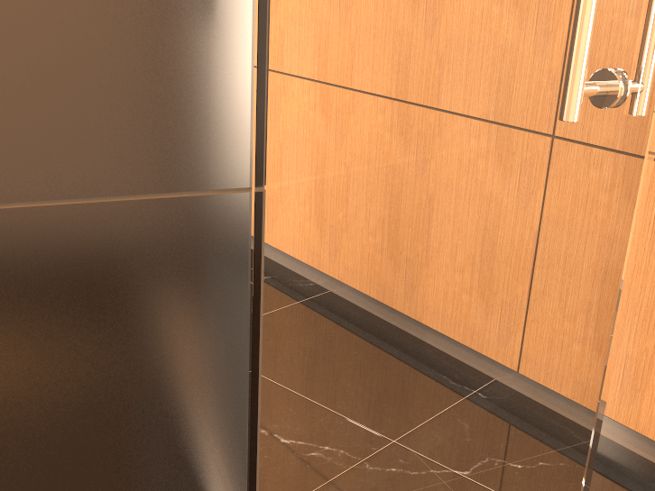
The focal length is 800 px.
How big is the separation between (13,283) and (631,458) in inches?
74.5

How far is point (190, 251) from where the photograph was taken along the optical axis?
1.65 metres

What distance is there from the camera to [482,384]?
120cm

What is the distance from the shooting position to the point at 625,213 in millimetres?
958

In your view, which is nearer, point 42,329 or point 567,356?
point 567,356

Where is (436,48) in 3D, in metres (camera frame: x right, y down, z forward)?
(0.16, -0.29, 1.18)

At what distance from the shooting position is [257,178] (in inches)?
64.2

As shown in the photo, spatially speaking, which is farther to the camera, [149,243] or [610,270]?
[149,243]

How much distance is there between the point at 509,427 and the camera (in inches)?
46.0

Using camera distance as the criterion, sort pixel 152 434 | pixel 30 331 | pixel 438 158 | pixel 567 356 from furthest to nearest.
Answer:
pixel 152 434
pixel 30 331
pixel 438 158
pixel 567 356

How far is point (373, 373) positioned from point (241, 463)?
60 centimetres

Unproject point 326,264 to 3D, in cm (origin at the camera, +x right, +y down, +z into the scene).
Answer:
(0, 4, 148)

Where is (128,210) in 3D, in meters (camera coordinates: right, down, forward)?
(-0.38, -0.07, 1.56)

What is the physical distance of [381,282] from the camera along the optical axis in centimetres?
136

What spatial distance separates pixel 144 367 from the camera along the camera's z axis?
168 centimetres

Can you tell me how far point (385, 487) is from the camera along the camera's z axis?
144 cm

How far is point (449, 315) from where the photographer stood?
124cm

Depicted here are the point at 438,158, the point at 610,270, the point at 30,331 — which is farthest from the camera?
the point at 30,331

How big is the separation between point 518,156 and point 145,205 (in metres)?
0.79

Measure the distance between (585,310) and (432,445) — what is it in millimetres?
414

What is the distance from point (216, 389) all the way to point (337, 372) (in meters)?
0.38

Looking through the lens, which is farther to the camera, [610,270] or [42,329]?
[42,329]

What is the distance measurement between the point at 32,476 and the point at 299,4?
107cm
